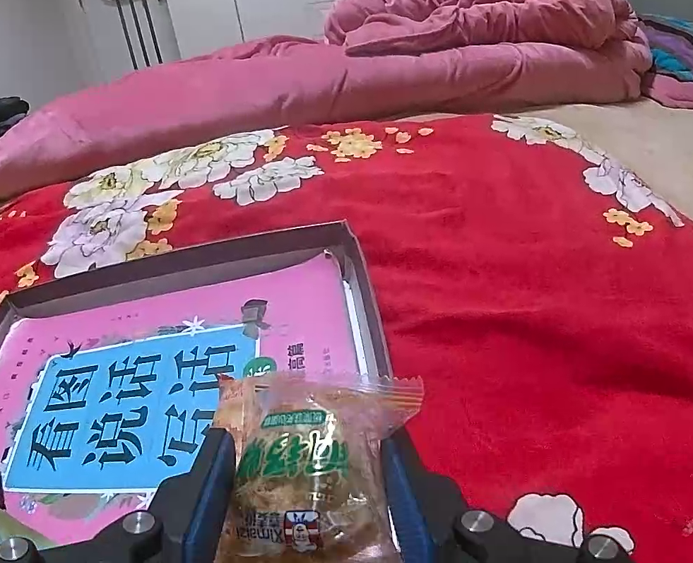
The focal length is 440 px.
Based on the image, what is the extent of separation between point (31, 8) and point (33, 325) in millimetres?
3105

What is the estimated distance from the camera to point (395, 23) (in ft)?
2.212

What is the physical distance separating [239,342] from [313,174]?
0.681 ft

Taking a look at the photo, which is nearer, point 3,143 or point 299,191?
point 299,191

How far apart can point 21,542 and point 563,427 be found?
0.220m

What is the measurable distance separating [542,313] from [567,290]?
3.4 cm

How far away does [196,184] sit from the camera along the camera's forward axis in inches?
18.12

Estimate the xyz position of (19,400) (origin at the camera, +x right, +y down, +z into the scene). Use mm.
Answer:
(-229, 79, 233)

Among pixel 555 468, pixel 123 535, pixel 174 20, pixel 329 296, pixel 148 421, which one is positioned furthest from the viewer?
pixel 174 20

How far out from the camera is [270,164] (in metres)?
0.461

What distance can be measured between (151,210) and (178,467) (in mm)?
276

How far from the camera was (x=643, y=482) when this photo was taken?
0.147m

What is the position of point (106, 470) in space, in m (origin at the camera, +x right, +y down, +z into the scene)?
(-0.127, 0.098, 0.189)

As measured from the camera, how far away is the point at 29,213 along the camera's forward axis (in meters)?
0.505

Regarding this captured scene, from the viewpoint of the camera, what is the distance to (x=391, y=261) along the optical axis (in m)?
0.301

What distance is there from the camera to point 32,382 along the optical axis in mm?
247

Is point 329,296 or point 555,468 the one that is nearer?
point 555,468

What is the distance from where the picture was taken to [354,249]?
0.280m

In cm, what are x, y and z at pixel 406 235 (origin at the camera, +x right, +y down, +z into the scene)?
(4.4, -3.4, 31.4)

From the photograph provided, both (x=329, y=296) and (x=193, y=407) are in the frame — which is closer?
(x=193, y=407)

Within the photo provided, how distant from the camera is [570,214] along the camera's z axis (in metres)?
0.319

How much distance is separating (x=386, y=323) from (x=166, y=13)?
10.786 ft

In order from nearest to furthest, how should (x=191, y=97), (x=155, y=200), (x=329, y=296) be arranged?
(x=329, y=296) → (x=155, y=200) → (x=191, y=97)
